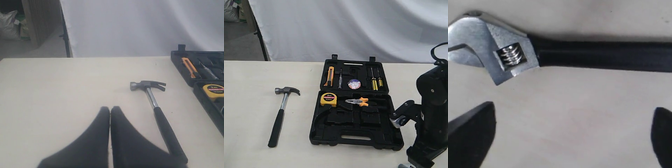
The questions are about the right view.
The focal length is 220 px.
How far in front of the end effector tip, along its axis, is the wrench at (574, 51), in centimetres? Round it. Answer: 4
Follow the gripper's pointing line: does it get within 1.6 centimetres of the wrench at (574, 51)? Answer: no
